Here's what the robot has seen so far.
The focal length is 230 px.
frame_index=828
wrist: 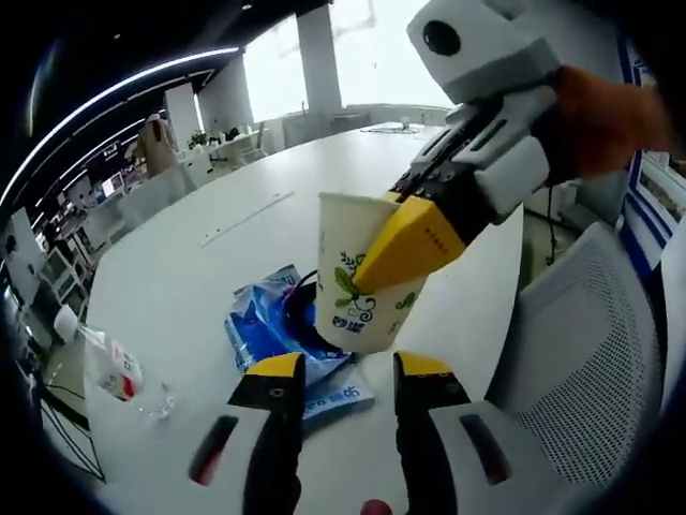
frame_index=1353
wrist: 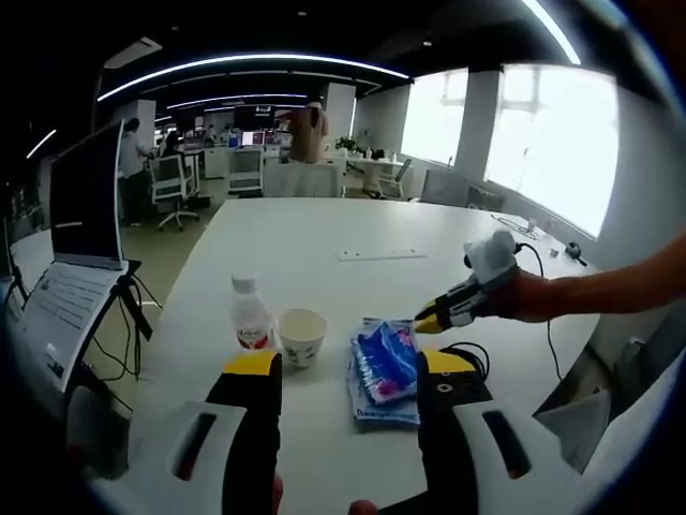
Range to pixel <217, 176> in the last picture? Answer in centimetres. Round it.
about 473 centimeters
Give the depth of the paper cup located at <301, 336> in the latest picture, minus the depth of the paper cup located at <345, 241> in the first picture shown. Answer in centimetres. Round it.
20 centimeters
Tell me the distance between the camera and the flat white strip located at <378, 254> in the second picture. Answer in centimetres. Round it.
about 70 centimeters
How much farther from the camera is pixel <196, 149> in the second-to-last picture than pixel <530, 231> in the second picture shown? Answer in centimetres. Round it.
122 centimeters
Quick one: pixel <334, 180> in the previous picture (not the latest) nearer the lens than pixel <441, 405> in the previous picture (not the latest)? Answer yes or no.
no
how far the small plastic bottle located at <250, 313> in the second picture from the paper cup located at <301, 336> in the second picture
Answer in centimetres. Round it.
about 8 centimeters
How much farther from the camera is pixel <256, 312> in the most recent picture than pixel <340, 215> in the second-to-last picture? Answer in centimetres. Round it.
16 centimeters
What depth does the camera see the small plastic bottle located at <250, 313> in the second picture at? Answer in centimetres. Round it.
about 25 centimeters
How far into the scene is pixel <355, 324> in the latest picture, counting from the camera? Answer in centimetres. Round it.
about 43 centimeters
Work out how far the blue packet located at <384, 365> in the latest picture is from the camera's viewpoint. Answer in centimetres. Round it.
about 32 centimeters
